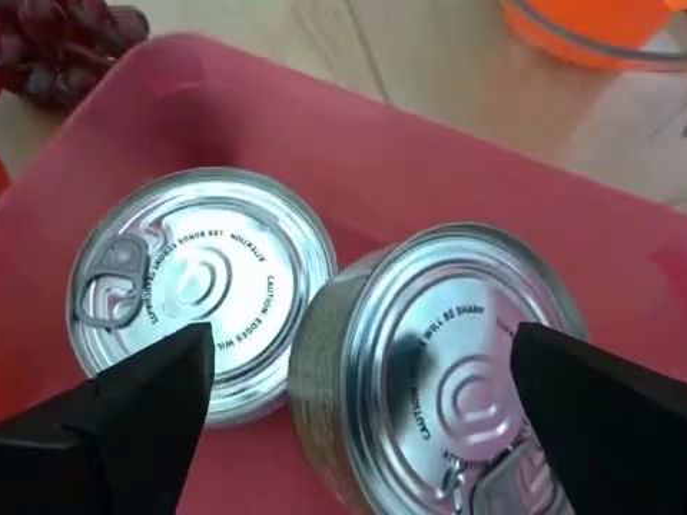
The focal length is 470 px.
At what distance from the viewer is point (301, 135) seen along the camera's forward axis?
15.2 cm

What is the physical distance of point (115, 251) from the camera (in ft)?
0.462

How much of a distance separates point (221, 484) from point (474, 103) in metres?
0.192

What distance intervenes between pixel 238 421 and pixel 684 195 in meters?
0.202

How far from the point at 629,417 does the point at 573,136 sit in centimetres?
17.3

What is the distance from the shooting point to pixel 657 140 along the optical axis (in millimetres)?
214

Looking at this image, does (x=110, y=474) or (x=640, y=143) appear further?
(x=640, y=143)

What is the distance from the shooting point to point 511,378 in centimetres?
11.1

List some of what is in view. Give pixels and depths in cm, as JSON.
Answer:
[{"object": "pink tray", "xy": [285, 129], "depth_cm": 15.3}]

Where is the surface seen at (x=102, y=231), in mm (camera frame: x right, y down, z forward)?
(-77, -8, 142)

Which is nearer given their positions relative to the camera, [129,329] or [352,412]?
[352,412]

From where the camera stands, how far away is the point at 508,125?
216 millimetres

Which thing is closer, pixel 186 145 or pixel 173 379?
pixel 173 379

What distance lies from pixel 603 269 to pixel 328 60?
0.159 metres

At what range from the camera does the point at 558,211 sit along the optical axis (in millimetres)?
133

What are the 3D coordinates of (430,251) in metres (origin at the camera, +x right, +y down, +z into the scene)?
(0.021, -0.002, 0.113)

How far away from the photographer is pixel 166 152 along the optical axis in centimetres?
16.2

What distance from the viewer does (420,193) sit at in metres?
0.149
